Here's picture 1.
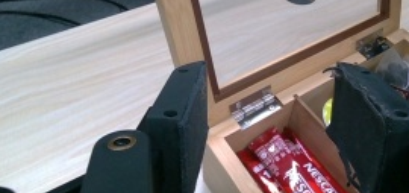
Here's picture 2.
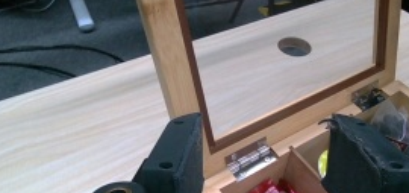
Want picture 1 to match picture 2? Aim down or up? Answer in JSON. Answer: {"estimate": "up"}
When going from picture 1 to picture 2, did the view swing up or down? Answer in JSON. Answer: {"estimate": "up"}
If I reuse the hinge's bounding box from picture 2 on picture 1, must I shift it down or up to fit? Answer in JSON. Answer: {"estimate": "up"}
